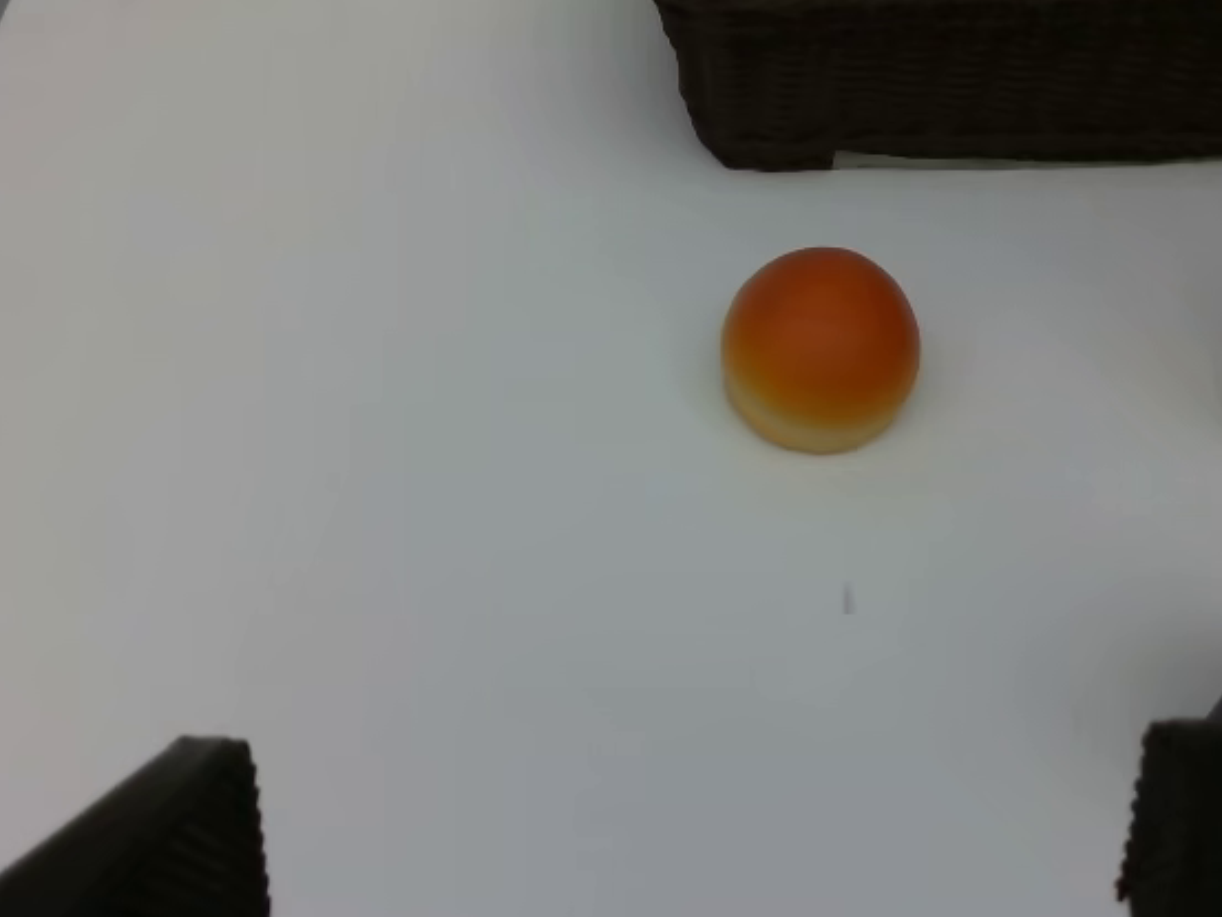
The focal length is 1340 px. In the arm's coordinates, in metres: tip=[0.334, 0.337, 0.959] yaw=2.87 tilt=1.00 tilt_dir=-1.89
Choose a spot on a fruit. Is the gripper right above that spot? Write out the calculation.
Fruit: at (820, 345)
Going straight down, the gripper lands: below the picture
Offset right in the picture ~ 0.065 m
Offset up in the picture ~ 0.221 m
Picture right, in the arm's axes = (cos(yaw), sin(yaw)) = (cos(2.87), sin(2.87)) = (-0.963, 0.268)
Picture up, in the arm's axes = (-sin(yaw), cos(yaw)) = (-0.268, -0.963)
Move = offset right * picture right + offset up * picture up = 0.065 * (-0.963, 0.268) + 0.221 * (-0.268, -0.963) = (-0.122, -0.195) m
Goal = tip + move = (0.334, 0.337) + (-0.122, -0.195) = (0.212, 0.142) m
Distance to move = sqrt((-0.122)**2 + (-0.195)**2) = 0.230 m
Lined up (within 0.02 m)? 0.230 >= 0.02, so no
